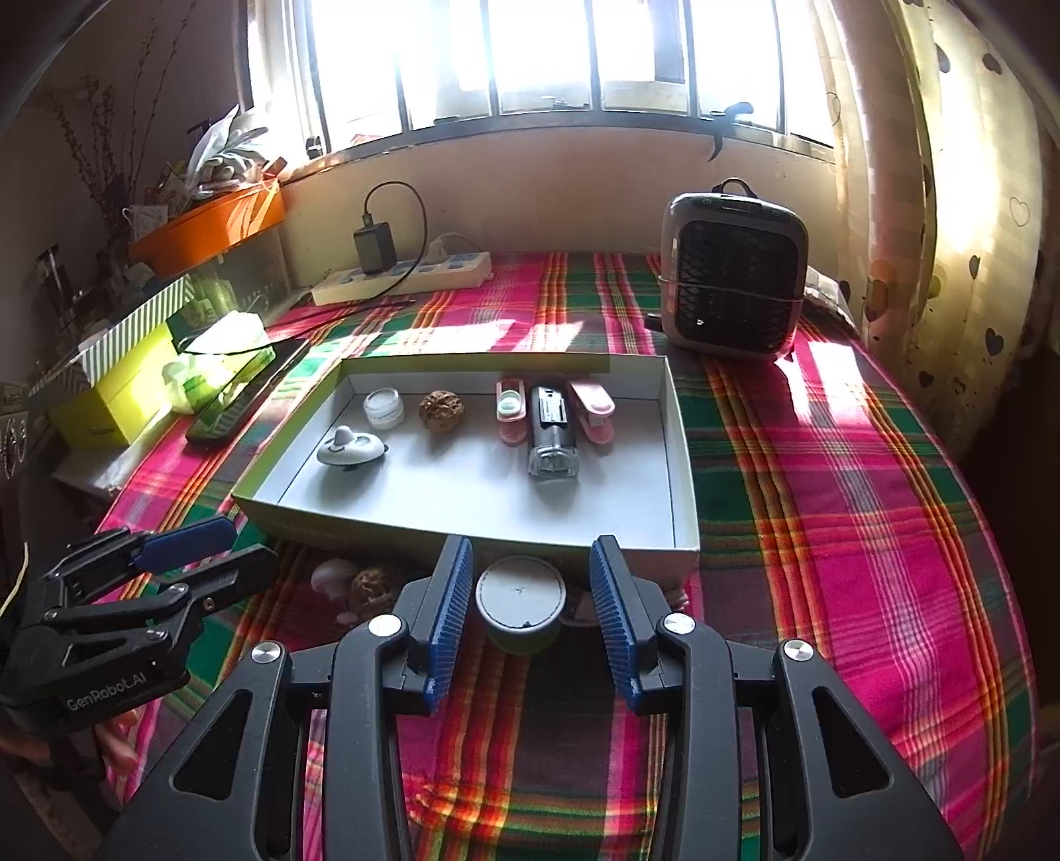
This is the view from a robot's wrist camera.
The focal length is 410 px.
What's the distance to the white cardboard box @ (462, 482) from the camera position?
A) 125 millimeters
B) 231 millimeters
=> B
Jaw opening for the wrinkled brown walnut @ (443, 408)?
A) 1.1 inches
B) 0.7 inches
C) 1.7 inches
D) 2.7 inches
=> A
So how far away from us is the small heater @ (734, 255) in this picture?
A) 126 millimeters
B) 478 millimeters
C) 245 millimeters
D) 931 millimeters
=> C
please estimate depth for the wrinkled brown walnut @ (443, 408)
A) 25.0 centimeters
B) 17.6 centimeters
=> A
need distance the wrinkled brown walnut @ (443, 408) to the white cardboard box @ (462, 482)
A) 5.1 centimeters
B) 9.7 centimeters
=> A
